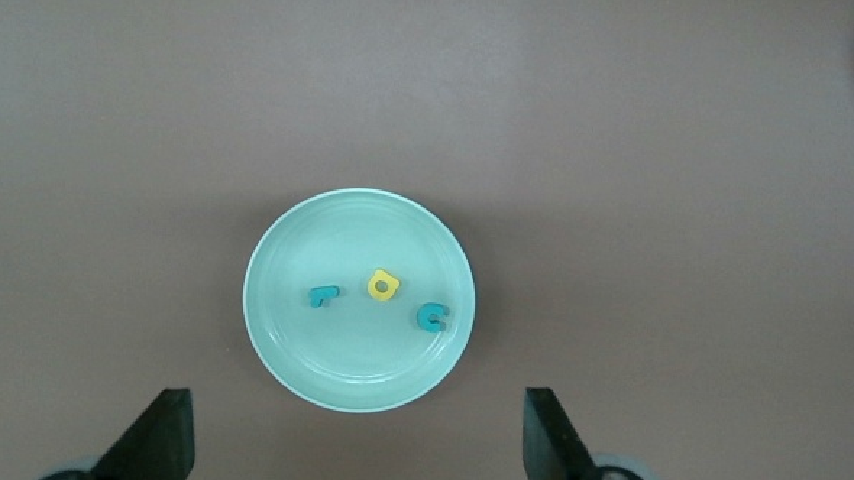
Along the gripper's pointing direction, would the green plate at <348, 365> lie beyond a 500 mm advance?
No

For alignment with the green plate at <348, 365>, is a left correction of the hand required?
Yes

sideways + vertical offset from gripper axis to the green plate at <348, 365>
Left by 33 mm; down by 127 mm

